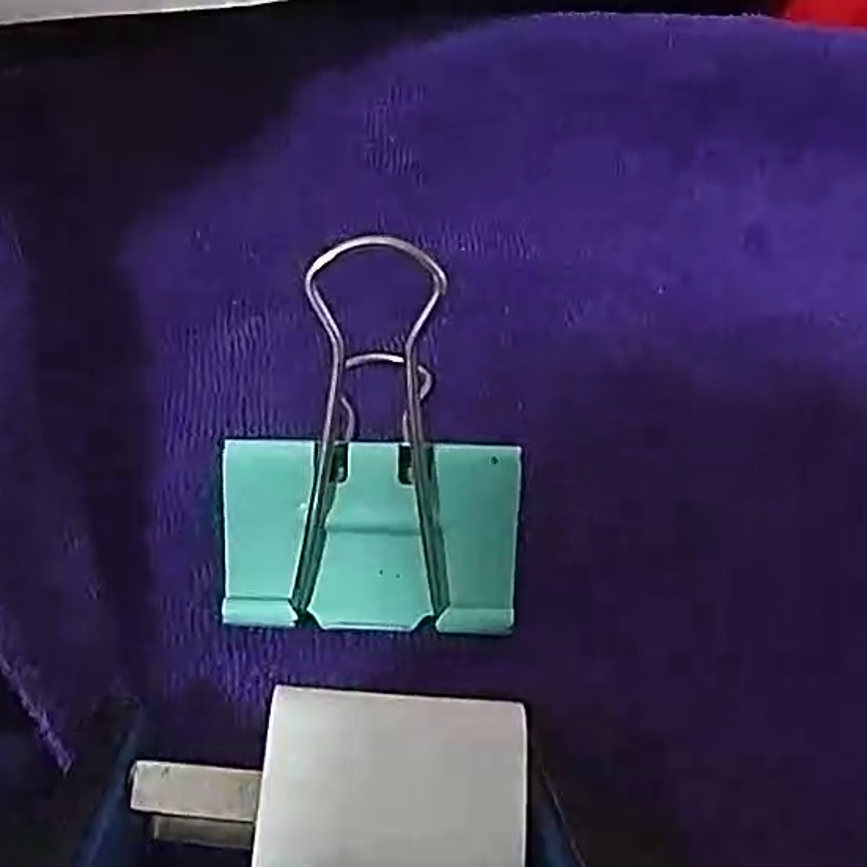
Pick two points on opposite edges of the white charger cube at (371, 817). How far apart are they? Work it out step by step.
True span ~ 2.7 cm
Edge pixels: (258, 809), (526, 829)
Apparent span = sqrt((526 - 258)**2 + (829 - 809)**2) = 269 px
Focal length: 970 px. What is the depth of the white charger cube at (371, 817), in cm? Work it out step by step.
Depth = focal length * true span / apparent span = 970 * 2.7 / 269 = 9.7 cm
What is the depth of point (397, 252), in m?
0.176
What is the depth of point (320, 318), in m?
0.169
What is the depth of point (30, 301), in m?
0.141
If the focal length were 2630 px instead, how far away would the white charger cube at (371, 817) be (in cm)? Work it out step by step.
Depth = focal length * true span / apparent span = 2630 * 2.7 / 269 = 26.4 cm
